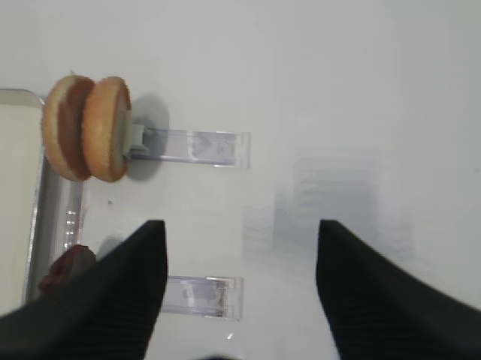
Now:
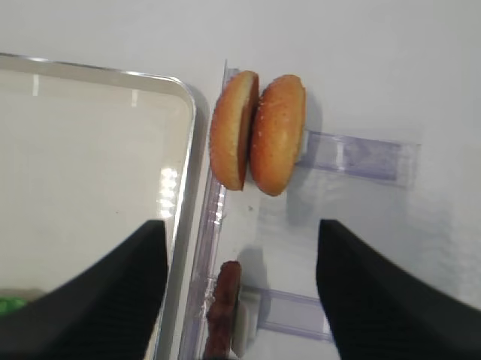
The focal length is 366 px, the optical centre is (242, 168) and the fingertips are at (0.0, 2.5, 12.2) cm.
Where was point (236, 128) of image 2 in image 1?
[54, 120]
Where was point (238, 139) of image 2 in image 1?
[58, 130]
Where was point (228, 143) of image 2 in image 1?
[49, 134]
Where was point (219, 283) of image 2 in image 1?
[58, 261]
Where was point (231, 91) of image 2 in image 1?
[53, 91]
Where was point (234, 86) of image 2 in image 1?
[56, 87]
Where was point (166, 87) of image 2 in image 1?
[19, 98]
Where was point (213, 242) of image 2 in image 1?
[76, 237]
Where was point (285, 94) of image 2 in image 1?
[100, 90]
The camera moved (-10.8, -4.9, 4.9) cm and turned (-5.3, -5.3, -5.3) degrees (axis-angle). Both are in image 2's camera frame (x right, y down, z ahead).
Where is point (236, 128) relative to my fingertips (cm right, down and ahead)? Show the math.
Same point in image 1: (54, 120)
Lens distortion: small
With the camera's turn undone = (54, 120) rotated by (5.3, 5.3, 5.3) degrees = (99, 72)
Shift in x = 99 - 236 = -137 px
Pixels from centre = 99 - 242 = -143 px
Depth = (focal length * move right - pixels from centre * move ahead) / shift = (366 * (-10.8) - (-143) * 4.9) / (-137) = (-3952.8 - (-700.7)) / (-137) = -3252.1 / (-137) = 23.7 cm
Right of the camera = (x - centre x) * depth / focal length = (236 - 242) * 23.7 / 366 = -0.4 cm
Down from the camera = (y - centre y) * depth / focal length = (128 - 168) * 23.7 / 366 = -2.6 cm
From the fingertips = (right, down, depth) - fingertips = (-0.4, -2.6, 23.7) - (0.0, 2.5, 12.2) = (-0.4, -5.1, 11.5) cm
Would closing now pinch that exact spot? no
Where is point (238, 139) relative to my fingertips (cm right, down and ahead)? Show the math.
Same point in image 1: (58, 130)
Lens distortion: small
With the camera's turn undone = (58, 130) rotated by (5.3, 5.3, 5.3) degrees = (102, 83)
Shift in x = 102 - 238 = -136 px
Pixels from centre = 102 - 242 = -140 px
Depth = (focal length * move right - pixels from centre * move ahead) / shift = (366 * (-10.8) - (-140) * 4.9) / (-136) = (-3952.8 - (-686)) / (-136) = -3266.8 / (-136) = 24.0 cm
Right of the camera = (x - centre x) * depth / focal length = (238 - 242) * 24.0 / 366 = -0.3 cm
Down from the camera = (y - centre y) * depth / focal length = (139 - 168) * 24.0 / 366 = -1.9 cm
From the fingertips = (right, down, depth) - fingertips = (-0.3, -1.9, 24.0) - (0.0, 2.5, 12.2) = (-0.3, -4.4, 11.8) cm
Would closing now pinch that exact spot? no
